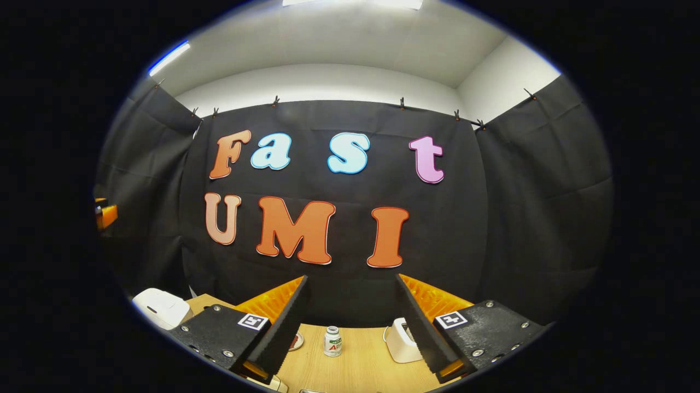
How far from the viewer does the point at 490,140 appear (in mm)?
778

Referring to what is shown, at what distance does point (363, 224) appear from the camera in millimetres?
745

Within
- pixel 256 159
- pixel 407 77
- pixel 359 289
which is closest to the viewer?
pixel 359 289

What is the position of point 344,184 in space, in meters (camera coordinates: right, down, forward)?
(-0.031, -0.079, 0.772)

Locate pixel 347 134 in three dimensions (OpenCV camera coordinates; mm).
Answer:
(-21, -377, 816)

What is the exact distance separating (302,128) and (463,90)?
6.842 ft

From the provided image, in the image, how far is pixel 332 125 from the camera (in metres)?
0.828

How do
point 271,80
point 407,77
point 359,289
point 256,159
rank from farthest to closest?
point 407,77, point 271,80, point 256,159, point 359,289

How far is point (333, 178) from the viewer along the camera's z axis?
0.776m

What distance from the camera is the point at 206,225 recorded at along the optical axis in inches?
30.56

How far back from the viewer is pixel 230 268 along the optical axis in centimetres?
73.1

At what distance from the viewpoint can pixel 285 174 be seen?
2.568 ft

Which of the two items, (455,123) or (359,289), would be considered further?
(455,123)

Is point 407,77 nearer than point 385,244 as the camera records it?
No

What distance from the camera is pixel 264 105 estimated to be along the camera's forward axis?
0.867 m

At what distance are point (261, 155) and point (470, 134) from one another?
1246 millimetres

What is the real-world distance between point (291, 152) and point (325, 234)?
47.7 cm

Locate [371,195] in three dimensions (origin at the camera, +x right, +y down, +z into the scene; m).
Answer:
(0.085, -0.024, 0.764)

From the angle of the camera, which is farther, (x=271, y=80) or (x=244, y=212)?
(x=271, y=80)

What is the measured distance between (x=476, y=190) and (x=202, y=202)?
160.6cm

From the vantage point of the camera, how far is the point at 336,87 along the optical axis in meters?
1.250

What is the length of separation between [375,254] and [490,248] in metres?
0.633

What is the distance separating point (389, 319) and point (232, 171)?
4.007ft
